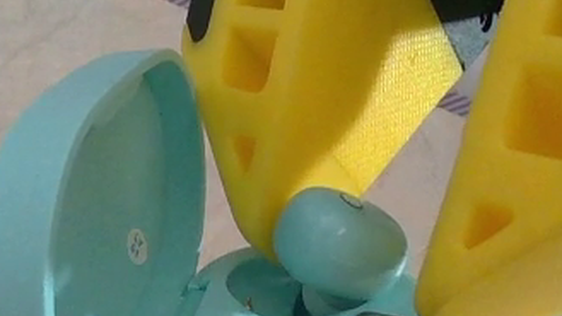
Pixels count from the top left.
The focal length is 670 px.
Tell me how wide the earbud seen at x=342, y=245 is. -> About 16 millimeters
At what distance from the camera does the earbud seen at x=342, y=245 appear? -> About 90 millimeters
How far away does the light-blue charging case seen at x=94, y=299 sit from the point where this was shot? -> About 84 millimeters
